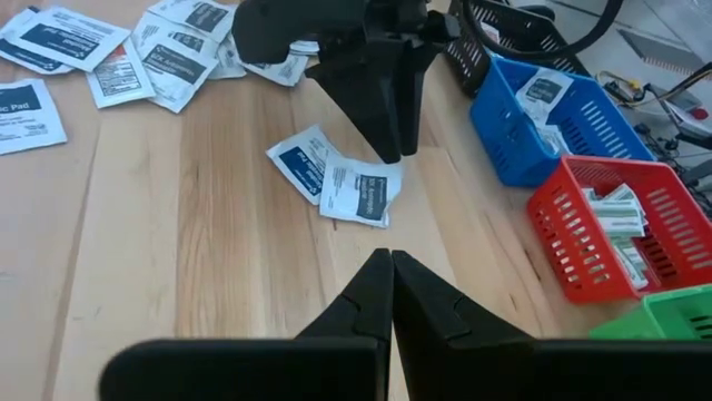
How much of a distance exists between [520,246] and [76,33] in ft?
1.164

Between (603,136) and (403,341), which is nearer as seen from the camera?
(403,341)

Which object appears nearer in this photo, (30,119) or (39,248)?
(39,248)

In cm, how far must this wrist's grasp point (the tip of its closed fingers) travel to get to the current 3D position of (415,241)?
15.1

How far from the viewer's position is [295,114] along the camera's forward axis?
27.6cm

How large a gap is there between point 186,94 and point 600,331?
0.321 meters

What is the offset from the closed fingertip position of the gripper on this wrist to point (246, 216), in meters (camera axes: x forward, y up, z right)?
(0.109, 0.009, -0.077)

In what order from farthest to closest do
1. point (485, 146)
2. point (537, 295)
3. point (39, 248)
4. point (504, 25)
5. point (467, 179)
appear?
point (504, 25), point (485, 146), point (467, 179), point (537, 295), point (39, 248)

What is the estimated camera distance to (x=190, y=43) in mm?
269

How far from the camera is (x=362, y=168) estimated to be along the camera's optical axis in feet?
0.894

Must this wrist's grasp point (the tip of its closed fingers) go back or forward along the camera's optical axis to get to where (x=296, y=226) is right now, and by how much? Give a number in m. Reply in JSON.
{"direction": "forward", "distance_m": 0.118}

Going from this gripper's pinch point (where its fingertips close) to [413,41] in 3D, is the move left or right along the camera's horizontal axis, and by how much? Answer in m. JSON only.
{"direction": "right", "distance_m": 0.028}

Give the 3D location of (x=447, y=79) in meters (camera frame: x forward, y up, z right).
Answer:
(0.383, 0.129, 0.097)

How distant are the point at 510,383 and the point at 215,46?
304 mm

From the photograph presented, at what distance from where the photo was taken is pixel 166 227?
0.648 feet

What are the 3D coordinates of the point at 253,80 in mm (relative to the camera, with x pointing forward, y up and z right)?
(279, 93, -80)

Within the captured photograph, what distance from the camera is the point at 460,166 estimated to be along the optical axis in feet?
1.040

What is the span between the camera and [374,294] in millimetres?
75

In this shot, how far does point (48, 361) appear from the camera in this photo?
15.1 centimetres

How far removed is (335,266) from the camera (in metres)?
0.223

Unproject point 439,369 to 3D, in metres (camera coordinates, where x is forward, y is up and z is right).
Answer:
(0.062, -0.029, 0.014)

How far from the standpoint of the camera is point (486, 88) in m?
0.331

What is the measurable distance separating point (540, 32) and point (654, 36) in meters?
4.716

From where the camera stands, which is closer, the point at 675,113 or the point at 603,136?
the point at 603,136

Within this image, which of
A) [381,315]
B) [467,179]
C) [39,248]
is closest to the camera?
[381,315]

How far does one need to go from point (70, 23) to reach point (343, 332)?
297mm

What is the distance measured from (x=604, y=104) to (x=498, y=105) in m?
0.142
